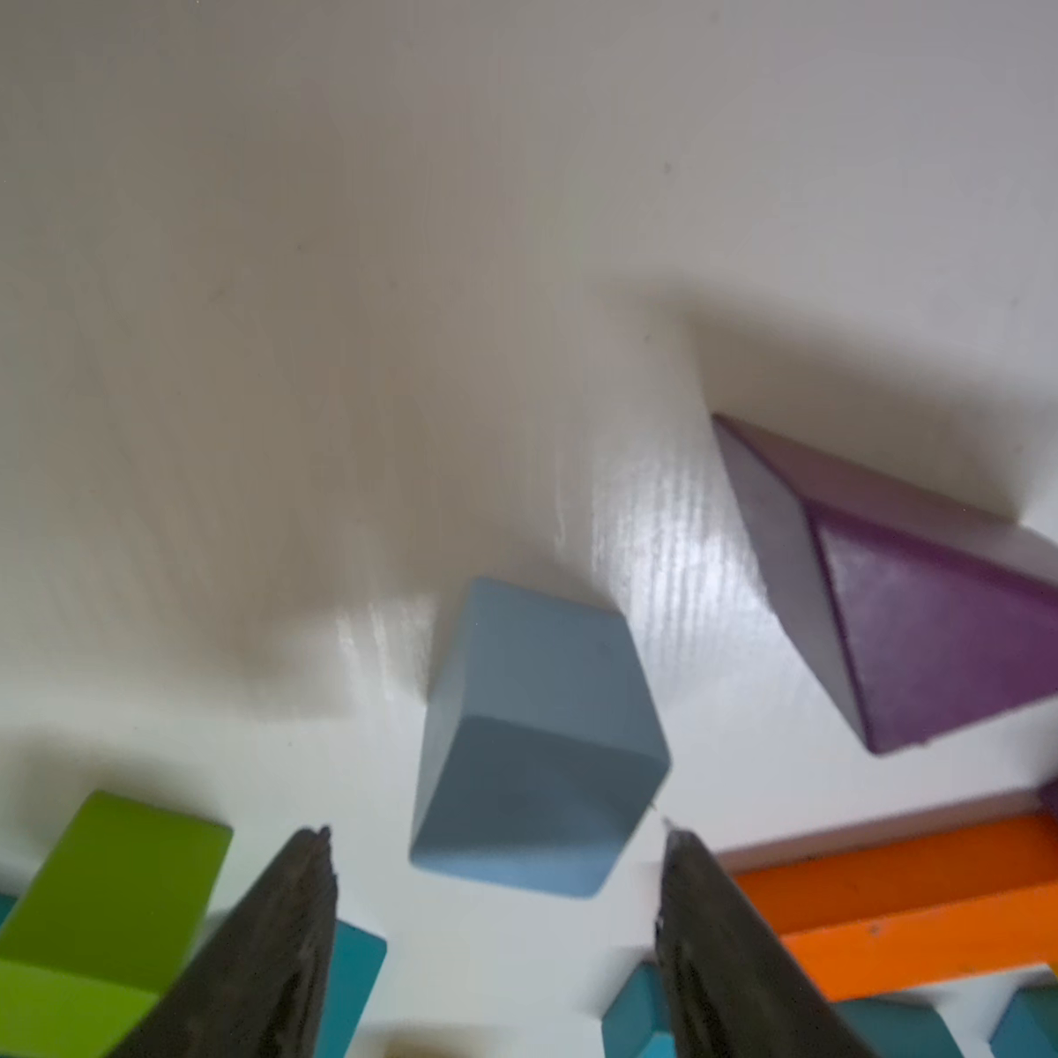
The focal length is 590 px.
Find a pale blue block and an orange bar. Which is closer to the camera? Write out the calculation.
Pale blue block: at (541, 740), depth: about 7.9 cm
Orange bar: at (988, 897), depth: about 11.9 cm
Compare the depths: 7.9 < 11.9
Answer: pale blue block
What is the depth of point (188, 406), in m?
0.086
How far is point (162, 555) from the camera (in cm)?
9.7
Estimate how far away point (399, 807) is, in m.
0.124
